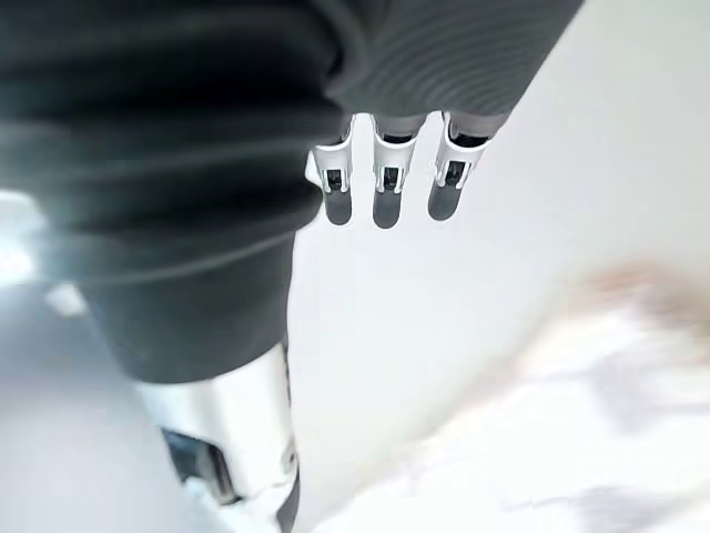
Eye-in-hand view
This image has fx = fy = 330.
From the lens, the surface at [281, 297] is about 72 millimetres away.
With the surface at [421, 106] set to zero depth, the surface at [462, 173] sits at 67 millimetres.
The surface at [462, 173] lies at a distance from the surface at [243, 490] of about 135 millimetres.
